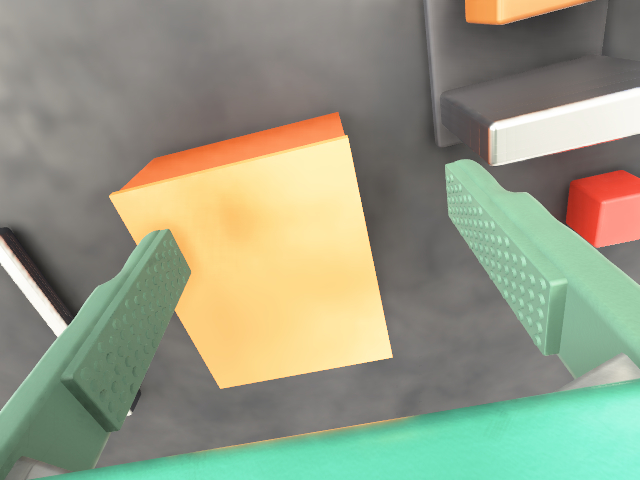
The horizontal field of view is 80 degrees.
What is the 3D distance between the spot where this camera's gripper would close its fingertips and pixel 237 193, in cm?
3.9

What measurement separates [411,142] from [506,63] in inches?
2.22

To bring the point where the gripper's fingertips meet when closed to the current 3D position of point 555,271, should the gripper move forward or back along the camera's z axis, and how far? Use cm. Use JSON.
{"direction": "back", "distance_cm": 6.8}

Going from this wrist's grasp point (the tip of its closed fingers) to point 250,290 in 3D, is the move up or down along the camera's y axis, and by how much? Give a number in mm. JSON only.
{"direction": "down", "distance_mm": 32}

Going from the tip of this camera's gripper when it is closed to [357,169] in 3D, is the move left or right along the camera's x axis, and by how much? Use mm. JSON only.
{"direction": "right", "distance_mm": 26}

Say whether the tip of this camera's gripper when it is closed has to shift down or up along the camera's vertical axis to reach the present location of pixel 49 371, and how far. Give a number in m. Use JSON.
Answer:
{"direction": "down", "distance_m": 0.037}

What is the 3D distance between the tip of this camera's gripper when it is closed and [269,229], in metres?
0.035

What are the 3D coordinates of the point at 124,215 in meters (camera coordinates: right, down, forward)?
(-0.087, -0.011, 0.170)

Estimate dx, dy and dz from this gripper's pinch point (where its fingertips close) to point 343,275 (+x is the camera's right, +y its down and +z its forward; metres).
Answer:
(0.016, 0.024, 0.043)

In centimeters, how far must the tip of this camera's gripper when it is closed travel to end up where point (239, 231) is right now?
4.4

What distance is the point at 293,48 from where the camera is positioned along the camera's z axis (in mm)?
183

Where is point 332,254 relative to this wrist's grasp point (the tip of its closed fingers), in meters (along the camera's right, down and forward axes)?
(0.010, 0.014, 0.037)

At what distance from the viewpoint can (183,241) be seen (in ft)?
0.581

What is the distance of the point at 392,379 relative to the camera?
30.9 cm

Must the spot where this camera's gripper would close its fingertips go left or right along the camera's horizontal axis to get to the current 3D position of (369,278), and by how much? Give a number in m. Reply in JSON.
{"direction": "right", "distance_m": 0.029}

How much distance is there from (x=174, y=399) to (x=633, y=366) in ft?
1.073

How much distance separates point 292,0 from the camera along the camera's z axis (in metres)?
0.173

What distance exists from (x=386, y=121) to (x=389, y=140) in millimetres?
11

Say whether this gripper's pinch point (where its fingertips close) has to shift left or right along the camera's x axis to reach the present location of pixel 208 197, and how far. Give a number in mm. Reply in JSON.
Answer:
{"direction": "left", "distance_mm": 45}

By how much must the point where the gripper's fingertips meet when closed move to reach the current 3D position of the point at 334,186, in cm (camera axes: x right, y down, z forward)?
(1.1, -1.6, 1.9)
